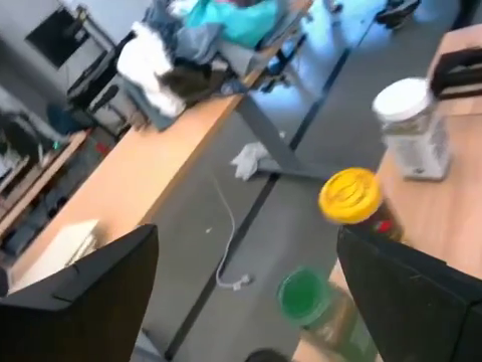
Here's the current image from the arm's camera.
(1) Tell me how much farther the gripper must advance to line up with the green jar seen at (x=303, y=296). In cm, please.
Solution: approx. 10.2 cm
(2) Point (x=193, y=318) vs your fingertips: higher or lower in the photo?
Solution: lower
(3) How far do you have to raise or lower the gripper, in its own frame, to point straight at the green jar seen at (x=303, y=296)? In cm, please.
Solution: 10.5 cm down
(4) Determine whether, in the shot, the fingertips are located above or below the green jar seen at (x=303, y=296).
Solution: above
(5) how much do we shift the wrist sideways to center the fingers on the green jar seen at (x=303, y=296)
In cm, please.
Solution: 5.2 cm to the right
